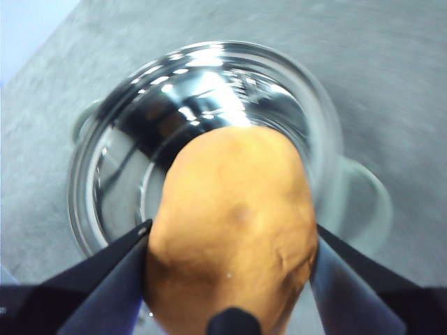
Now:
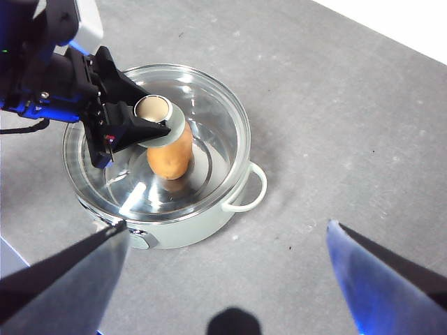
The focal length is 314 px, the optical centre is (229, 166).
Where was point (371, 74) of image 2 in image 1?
out of view
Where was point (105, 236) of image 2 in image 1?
on the gripper
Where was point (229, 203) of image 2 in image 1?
hidden
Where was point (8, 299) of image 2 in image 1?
on the gripper
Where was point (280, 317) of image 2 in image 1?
out of view
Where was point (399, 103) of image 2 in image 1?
out of view
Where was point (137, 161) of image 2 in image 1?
hidden
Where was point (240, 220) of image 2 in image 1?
hidden
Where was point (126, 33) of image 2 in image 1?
[149, 34]
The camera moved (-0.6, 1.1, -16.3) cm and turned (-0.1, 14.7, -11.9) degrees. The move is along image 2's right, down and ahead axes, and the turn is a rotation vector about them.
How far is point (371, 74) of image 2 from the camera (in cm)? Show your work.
Same point in image 1: out of view, so can't triangulate
Depth by eye ≈ 64.2 cm
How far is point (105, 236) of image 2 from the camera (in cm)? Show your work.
Same point in image 1: it moves with the camera, so can't triangulate
Depth by eye ≈ 10.9 cm
